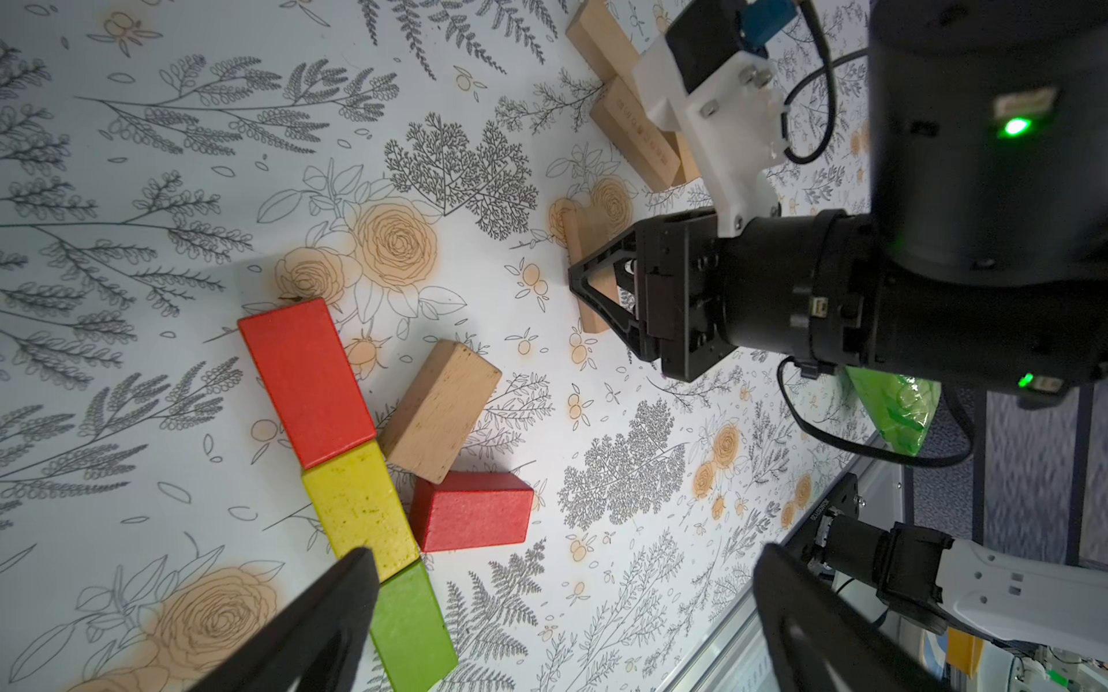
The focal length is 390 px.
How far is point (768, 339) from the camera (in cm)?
16.6
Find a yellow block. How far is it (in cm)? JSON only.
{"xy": [352, 491], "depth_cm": 16.4}
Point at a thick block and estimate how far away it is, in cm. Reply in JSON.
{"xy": [410, 632], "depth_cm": 18.2}
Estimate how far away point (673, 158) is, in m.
0.283
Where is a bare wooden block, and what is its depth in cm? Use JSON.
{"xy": [617, 113], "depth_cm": 25.2}
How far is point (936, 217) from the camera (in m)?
0.105
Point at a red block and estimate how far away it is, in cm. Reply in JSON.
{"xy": [294, 344], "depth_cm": 15.0}
